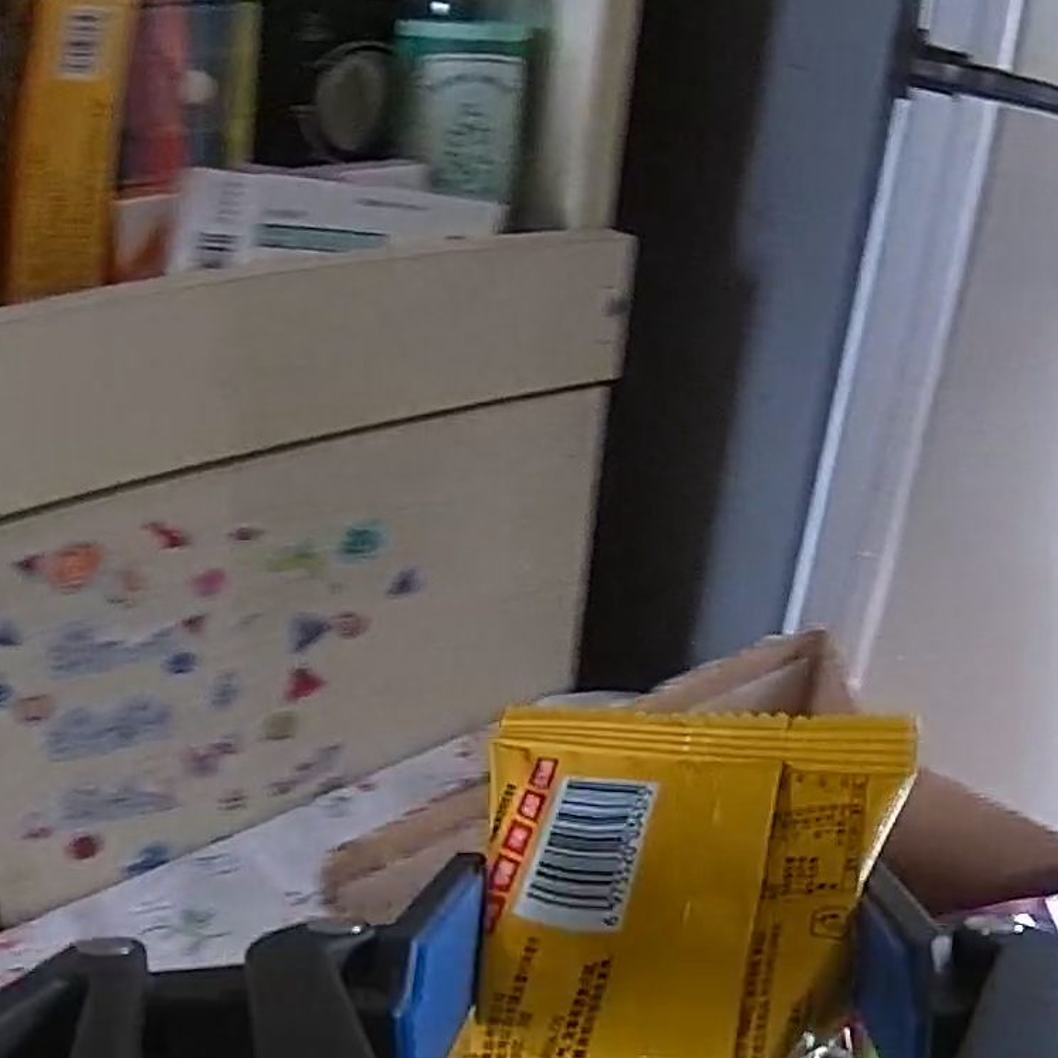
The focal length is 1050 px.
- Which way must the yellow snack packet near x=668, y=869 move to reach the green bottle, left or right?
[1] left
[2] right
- 1
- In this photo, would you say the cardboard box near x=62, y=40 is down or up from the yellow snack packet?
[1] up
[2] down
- 1
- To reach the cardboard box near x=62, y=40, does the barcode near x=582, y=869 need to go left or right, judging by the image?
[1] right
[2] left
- 2
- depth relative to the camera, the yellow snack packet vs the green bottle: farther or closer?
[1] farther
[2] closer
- 2
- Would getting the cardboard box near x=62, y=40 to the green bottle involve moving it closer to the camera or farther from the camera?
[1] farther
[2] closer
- 1
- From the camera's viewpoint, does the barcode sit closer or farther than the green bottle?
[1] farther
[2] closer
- 2
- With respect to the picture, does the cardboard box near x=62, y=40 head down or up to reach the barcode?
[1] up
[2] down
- 2
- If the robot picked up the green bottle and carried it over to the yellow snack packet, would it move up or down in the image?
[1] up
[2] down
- 2
